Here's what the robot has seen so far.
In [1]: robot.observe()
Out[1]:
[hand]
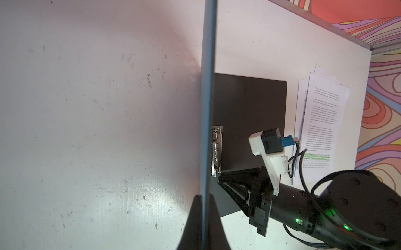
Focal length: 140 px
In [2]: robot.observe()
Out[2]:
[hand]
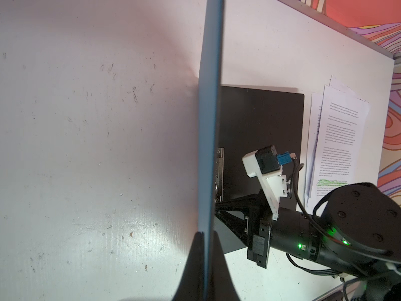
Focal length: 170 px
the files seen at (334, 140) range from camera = 46 centimetres
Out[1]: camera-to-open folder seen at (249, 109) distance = 34 centimetres
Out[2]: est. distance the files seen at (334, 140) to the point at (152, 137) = 48 centimetres
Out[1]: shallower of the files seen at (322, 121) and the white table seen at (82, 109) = The white table
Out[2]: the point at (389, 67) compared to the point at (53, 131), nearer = The point at (53, 131)
